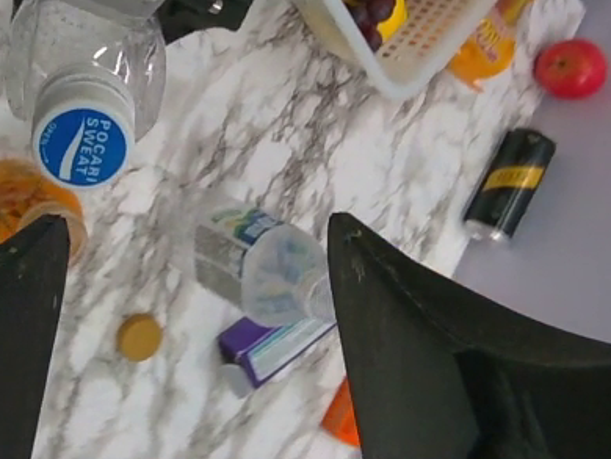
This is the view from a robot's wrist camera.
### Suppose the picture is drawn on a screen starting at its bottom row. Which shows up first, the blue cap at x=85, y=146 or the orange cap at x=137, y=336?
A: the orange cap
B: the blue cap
A

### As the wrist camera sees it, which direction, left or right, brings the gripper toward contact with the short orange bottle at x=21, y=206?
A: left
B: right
A

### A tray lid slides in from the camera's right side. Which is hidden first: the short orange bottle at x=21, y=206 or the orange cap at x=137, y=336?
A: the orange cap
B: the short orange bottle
A

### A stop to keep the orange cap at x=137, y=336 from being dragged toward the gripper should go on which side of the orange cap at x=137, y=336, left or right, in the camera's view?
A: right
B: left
A

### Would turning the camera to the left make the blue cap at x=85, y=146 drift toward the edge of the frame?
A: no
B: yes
A

